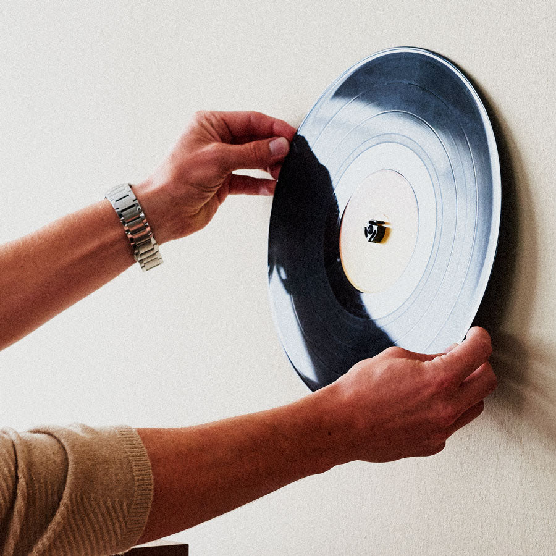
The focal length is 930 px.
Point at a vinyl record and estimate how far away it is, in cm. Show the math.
Pixel: (384, 216)
Endpoints: (335, 379), (431, 53)
Size in pixels = √((431 − 335)² + (379 − 53)²) = 340 px
Physical size ≈ 28.4 cm
Distance = focal length × physical size / size in pixels = 930 × 28.4 / 340 = 77.7 cm
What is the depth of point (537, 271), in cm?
69.1
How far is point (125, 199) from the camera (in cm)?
89.7
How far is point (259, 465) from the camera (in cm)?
68.6
